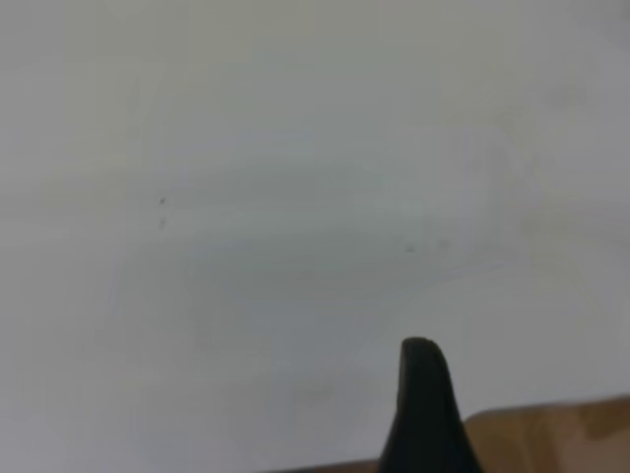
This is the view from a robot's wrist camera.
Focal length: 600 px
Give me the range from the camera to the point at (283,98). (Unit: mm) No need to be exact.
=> Somewhere near 553 mm.
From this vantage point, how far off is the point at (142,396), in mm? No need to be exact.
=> The depth is 445 mm.
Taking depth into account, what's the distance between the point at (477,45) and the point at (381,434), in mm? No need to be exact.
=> roughly 372 mm
